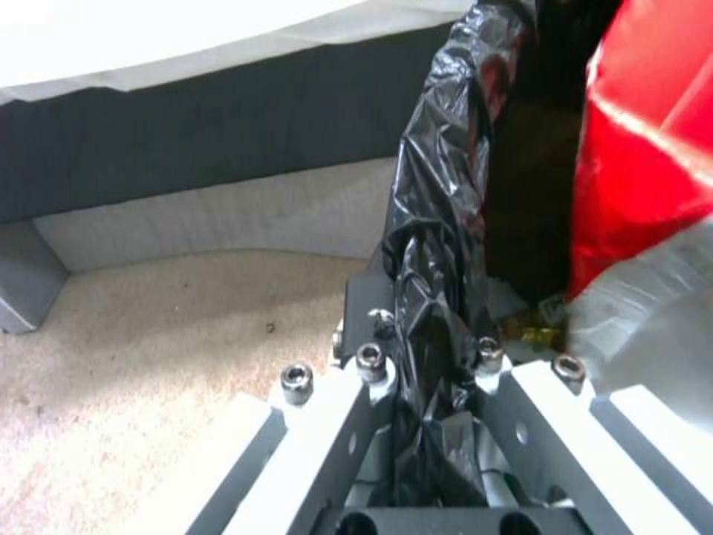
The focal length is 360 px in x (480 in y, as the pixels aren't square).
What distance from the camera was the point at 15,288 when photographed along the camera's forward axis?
634 millimetres

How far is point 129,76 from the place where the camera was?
37.8 cm

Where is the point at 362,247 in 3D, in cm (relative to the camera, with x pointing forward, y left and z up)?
(65.0, -1.5, 3.1)

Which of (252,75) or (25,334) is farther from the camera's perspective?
(25,334)

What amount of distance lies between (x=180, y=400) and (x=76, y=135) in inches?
11.95

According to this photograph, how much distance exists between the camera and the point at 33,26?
0.36m

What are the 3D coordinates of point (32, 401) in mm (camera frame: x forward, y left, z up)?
(587, 524, -159)

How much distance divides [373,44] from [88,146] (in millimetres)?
359

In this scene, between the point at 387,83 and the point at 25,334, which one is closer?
the point at 387,83

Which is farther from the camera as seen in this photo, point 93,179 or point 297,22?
point 93,179

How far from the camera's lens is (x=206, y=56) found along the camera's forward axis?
37.2 centimetres

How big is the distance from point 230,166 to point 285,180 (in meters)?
0.12

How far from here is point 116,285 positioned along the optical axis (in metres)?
0.72

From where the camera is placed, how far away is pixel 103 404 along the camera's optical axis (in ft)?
1.86

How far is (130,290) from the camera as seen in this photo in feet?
2.33

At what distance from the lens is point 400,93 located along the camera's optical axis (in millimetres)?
438

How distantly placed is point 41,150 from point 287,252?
378 mm

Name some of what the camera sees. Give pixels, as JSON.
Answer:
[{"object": "liner", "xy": [438, 223]}]
